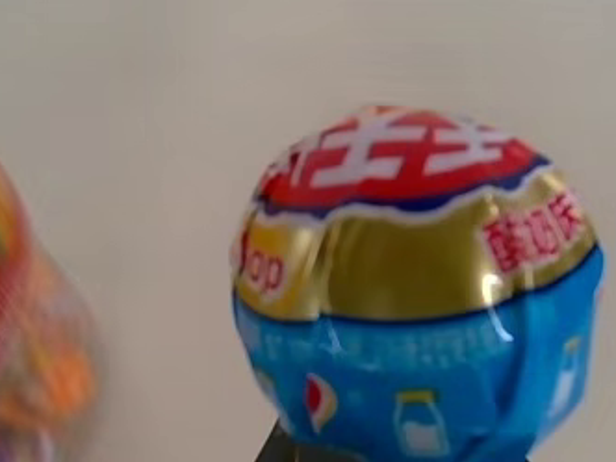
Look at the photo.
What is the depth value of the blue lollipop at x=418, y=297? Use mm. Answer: From the lens, the blue lollipop at x=418, y=297 is about 57 mm away.
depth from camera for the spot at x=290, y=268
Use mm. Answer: The spot at x=290, y=268 appears at a camera distance of 61 mm.
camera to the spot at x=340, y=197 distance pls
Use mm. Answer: The depth at the spot at x=340, y=197 is 62 mm.
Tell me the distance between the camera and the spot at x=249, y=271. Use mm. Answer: The range from the camera to the spot at x=249, y=271 is 64 mm.
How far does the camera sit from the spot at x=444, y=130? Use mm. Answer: The distance from the camera to the spot at x=444, y=130 comes out to 67 mm.
